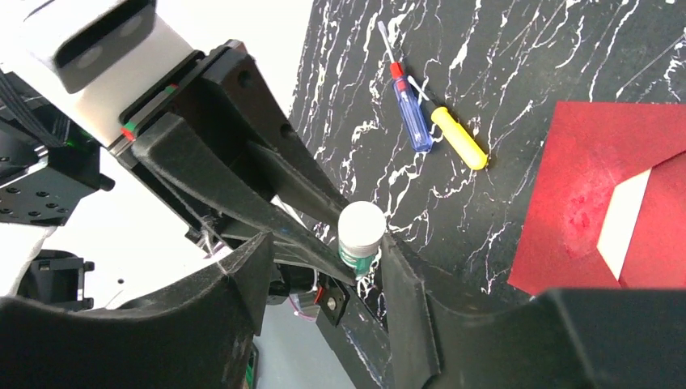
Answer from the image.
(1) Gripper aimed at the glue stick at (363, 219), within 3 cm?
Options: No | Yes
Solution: Yes
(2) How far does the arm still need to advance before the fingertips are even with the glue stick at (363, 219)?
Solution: 0.7 cm
